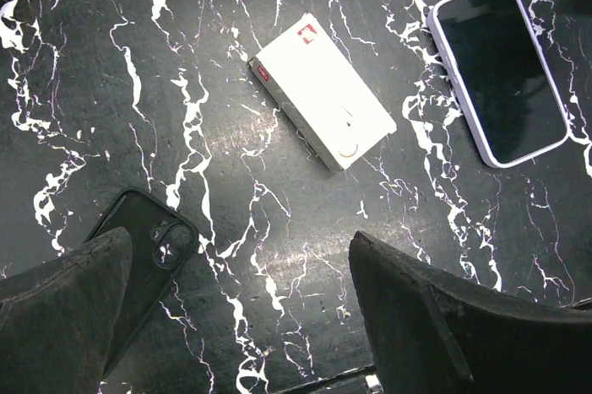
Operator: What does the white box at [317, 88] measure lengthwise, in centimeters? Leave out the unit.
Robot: 10.9
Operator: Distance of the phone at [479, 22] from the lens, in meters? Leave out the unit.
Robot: 0.302
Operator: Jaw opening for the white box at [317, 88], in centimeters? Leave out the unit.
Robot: 5.9
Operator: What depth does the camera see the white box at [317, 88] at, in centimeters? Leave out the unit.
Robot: 27.4
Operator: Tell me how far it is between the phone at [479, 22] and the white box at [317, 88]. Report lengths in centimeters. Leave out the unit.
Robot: 15.8
